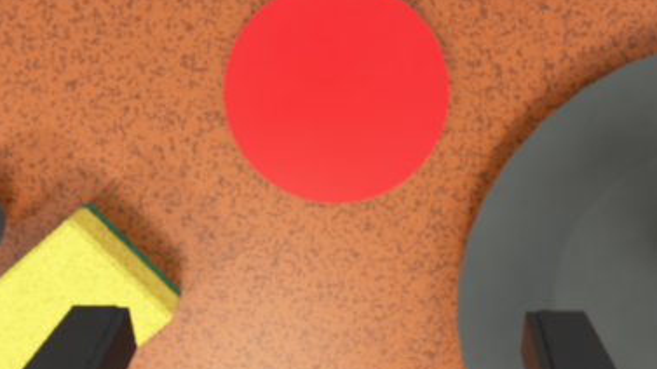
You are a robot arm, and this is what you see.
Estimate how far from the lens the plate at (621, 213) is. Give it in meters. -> 0.327 m.
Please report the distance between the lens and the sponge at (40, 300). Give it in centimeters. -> 30.9 cm.
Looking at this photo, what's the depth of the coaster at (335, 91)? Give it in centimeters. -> 30.7 cm.
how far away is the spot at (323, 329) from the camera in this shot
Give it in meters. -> 0.346 m.
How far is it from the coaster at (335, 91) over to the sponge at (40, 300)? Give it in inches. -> 6.2 in.
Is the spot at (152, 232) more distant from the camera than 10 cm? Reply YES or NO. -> YES.
